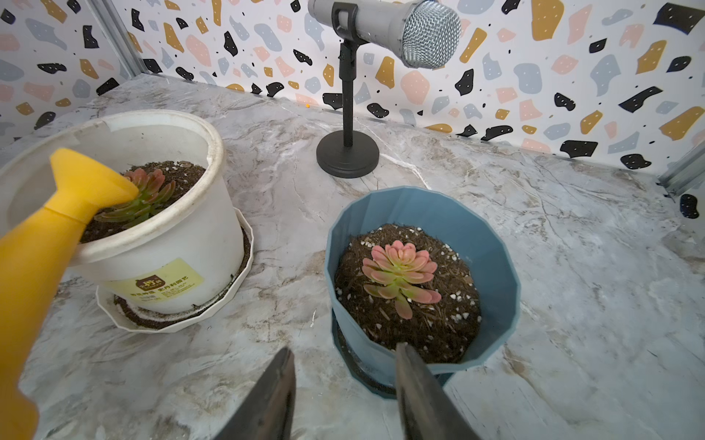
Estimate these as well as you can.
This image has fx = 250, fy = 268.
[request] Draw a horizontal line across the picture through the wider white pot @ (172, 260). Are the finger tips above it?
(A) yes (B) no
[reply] B
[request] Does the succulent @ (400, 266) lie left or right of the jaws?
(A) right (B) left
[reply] A
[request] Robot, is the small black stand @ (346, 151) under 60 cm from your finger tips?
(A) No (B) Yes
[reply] B
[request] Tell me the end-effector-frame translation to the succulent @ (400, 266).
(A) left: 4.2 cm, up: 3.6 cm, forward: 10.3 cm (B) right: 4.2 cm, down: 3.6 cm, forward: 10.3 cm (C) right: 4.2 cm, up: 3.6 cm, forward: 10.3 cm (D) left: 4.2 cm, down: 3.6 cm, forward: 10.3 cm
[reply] B
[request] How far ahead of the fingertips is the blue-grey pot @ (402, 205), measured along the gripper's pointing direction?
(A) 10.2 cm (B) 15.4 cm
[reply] B
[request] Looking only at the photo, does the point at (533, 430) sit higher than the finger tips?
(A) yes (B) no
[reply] B
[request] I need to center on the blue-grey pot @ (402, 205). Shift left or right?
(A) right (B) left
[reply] A
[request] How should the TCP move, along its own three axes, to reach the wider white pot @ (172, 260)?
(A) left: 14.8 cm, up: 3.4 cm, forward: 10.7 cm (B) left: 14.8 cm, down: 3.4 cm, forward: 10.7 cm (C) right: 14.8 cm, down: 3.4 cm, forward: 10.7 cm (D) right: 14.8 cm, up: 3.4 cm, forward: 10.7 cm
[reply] B
